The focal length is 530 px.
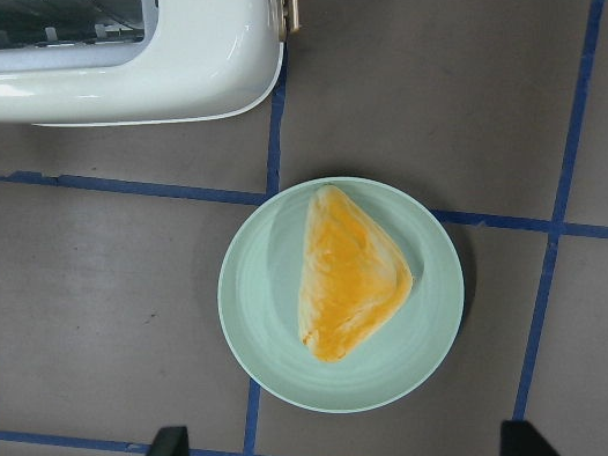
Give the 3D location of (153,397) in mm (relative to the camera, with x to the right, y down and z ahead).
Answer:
(-135, 152, 475)

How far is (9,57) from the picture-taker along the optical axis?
10.78 inches

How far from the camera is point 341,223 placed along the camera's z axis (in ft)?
1.323

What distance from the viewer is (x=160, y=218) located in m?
0.446

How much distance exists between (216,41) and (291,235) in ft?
0.663

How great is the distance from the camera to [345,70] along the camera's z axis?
423 mm

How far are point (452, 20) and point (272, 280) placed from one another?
0.824ft

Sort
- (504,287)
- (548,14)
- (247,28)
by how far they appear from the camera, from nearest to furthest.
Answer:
(247,28)
(548,14)
(504,287)

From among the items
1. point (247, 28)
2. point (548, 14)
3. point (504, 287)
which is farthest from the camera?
point (504, 287)

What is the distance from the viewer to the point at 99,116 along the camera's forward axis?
0.293 metres

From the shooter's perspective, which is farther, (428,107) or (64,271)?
(64,271)

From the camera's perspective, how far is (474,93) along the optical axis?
0.424 m

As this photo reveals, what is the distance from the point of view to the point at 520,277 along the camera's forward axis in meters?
0.451

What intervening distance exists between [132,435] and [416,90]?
39.0cm

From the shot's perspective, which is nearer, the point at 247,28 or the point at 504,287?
the point at 247,28

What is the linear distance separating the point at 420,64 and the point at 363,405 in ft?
0.934

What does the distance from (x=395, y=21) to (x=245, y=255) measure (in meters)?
0.218

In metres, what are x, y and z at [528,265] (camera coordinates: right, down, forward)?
(0.190, 0.032, 0.449)

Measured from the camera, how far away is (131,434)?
0.482 metres

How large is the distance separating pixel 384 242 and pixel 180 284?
0.578ft

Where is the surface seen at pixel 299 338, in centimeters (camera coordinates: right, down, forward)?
(-0.3, 9.2, 44.2)

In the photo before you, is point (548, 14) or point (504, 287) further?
point (504, 287)

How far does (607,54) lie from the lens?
417 millimetres
